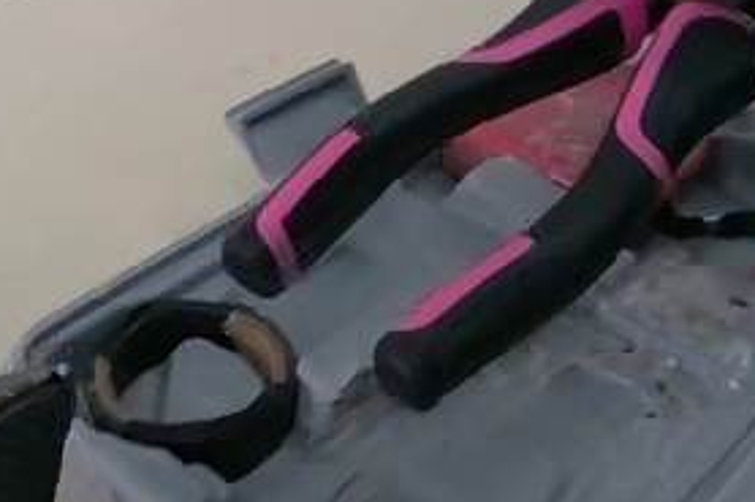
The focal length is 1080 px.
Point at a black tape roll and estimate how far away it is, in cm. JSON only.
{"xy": [232, 443], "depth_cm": 20.6}
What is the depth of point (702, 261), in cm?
25.0
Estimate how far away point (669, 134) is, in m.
0.195
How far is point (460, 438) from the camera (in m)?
0.209
